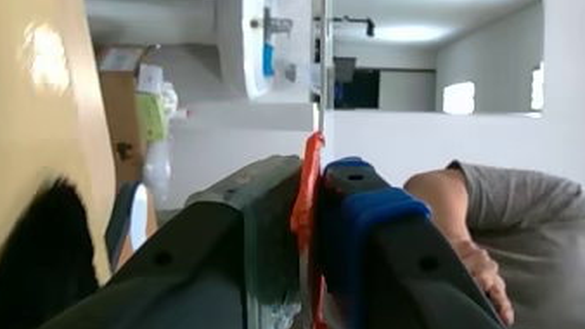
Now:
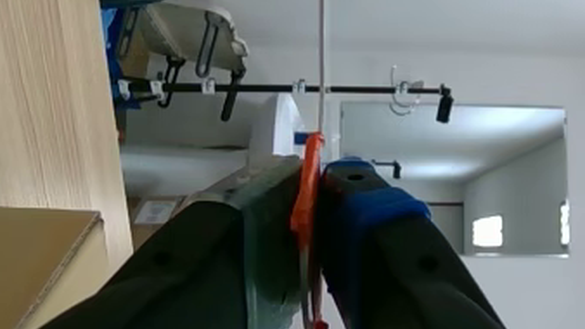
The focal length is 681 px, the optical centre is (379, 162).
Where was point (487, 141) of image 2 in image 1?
[463, 3]
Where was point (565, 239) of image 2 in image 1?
[536, 104]
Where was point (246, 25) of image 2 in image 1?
out of view
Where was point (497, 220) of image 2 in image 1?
[469, 87]
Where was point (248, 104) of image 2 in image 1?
out of view
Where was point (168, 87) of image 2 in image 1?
out of view
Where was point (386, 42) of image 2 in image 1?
out of view
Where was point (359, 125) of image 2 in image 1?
out of view
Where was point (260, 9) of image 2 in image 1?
out of view
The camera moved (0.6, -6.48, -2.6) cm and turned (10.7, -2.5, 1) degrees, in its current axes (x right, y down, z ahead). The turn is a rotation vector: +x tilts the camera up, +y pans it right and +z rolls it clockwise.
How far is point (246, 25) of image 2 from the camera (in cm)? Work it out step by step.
Match in image 1: out of view, so can't triangulate
Estimated depth ~ 231.4 cm
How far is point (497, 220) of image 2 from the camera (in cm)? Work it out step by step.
Match in image 1: (469, 87)
Lens distortion: small
Corrected for the turn = (469, 87) rotated by (-10.7, 2.5, -1) degrees = (499, 213)
Disparity in y = 213 - 220 = -7 px, too small to triangulate
Estimated depth ~ 289.8 cm
